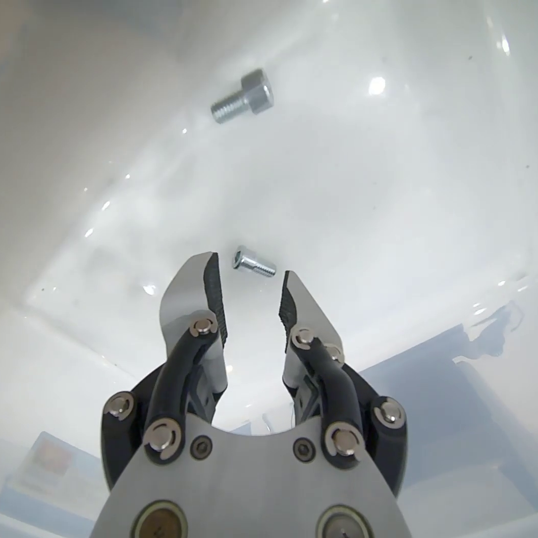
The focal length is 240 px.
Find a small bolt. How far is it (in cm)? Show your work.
Pixel: (253, 265)
Opposite edges: (234, 256), (276, 267)
Apparent span = sqrt((276 - 234)^2 + (267 - 256)^2) = 43 px
Real span ≈ 2.4 cm
Distance = focal length * real span / apparent span = 240 * 2.4 / 43 = 13.4 cm
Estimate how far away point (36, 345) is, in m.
0.165
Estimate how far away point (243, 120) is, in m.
0.089
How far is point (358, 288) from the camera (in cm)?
14.6
